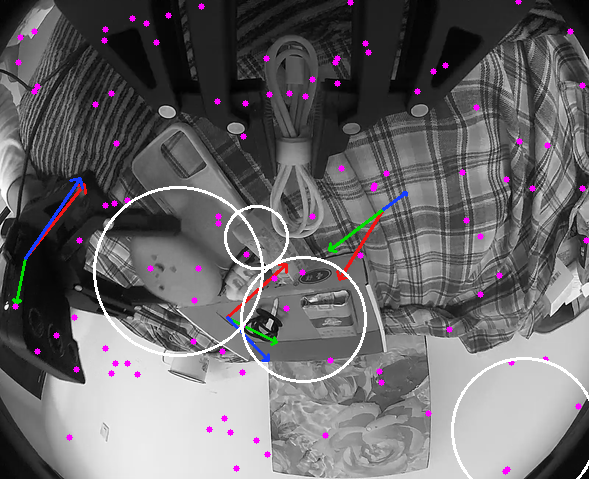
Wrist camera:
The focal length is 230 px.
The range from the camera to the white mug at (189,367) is 44 cm.
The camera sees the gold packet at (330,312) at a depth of 25 cm.
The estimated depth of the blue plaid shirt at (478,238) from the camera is 16 cm.
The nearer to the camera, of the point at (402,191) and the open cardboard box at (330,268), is the point at (402,191).
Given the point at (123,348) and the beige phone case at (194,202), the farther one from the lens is the point at (123,348).
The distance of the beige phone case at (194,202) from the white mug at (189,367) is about 47 cm.
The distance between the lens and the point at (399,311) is 26 cm.
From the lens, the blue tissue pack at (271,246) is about 16 cm away.
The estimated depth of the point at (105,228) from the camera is 10 cm.
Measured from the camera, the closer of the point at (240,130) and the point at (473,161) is the point at (240,130).
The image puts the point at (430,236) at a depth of 19 cm.
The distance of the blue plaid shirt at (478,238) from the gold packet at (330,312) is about 18 cm.
